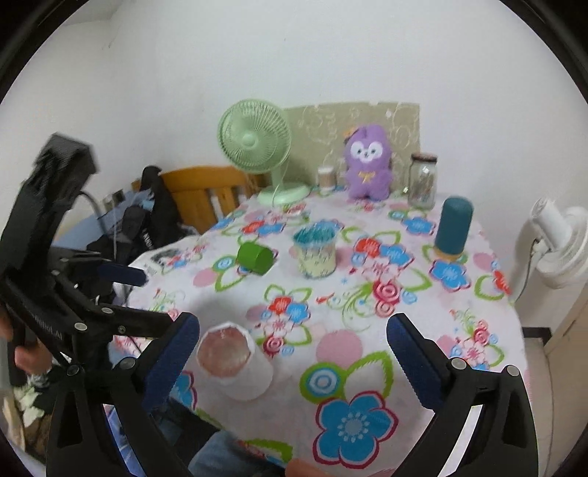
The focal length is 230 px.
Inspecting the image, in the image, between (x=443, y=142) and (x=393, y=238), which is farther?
(x=443, y=142)

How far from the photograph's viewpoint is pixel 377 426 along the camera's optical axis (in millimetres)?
167

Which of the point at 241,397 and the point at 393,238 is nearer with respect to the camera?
the point at 241,397

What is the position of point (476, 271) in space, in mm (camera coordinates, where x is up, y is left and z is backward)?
(-38, -336, -312)

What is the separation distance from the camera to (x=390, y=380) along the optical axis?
20.9 cm

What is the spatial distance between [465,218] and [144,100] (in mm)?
1433

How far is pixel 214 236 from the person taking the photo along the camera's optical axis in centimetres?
57.5

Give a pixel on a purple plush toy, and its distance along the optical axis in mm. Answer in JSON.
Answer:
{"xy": [368, 165], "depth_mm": 572}

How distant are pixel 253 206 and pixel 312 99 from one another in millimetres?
402

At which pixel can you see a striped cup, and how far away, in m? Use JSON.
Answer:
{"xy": [314, 252], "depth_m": 0.343}

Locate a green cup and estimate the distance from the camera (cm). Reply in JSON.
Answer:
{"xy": [254, 257], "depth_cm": 38.7}

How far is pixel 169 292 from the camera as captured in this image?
1.321 feet

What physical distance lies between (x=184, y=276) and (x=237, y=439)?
13.78 inches

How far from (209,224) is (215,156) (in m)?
0.35

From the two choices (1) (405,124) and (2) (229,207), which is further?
(2) (229,207)

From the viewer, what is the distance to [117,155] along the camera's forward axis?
1.16m

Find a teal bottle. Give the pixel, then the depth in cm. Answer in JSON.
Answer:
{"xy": [454, 229], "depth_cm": 32.3}

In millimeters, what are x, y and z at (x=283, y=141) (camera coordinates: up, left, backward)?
(289, 23, -552)

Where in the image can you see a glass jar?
(422,181)

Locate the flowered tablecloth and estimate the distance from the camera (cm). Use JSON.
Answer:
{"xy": [386, 257], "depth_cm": 39.3}

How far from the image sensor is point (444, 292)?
11.63 inches

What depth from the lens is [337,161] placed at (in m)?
0.70

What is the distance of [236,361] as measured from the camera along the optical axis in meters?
0.19
